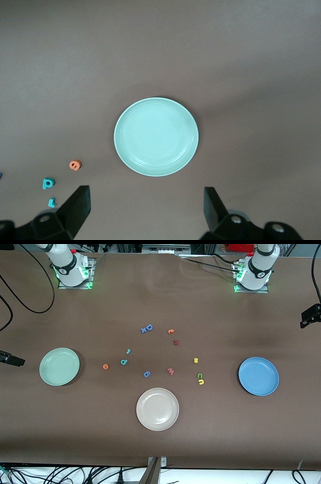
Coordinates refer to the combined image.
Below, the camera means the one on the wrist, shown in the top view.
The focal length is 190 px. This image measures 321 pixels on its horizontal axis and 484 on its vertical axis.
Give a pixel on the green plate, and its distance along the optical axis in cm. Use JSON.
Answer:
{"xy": [156, 137], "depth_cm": 47.7}

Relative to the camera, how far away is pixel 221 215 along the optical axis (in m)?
0.113

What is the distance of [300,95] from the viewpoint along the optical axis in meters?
0.459

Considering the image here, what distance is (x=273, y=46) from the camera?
1.403ft

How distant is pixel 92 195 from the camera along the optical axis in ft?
1.717

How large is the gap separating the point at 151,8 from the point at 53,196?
0.530m

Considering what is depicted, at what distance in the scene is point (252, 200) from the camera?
535 mm

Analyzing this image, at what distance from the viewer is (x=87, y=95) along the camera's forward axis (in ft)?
1.471

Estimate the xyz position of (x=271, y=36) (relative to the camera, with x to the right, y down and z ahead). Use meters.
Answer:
(0.242, -0.185, 0.422)

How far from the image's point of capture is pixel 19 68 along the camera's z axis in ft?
1.406

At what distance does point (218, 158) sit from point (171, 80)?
23.3 cm

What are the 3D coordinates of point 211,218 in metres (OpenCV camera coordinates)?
(0.033, 0.064, 0.125)

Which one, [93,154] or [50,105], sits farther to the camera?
[93,154]

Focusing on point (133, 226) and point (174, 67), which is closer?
point (174, 67)

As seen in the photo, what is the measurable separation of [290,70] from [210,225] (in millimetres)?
451

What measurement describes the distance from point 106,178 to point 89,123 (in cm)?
15.7

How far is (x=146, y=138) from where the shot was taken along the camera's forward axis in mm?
477

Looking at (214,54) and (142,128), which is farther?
(142,128)
